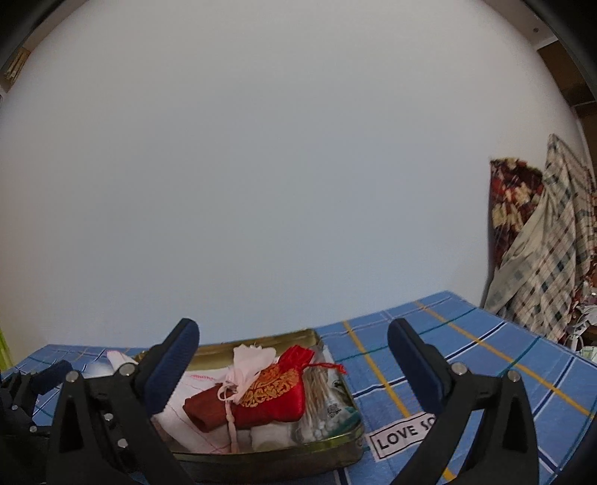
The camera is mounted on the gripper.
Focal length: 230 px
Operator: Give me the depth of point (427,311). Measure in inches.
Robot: 14.5
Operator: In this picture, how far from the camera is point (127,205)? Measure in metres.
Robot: 0.342
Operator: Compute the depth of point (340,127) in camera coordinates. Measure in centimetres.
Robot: 34.6
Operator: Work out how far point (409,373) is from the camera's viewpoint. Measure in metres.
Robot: 0.075
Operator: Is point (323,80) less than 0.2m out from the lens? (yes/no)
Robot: no
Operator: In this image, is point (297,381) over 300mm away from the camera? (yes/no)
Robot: no
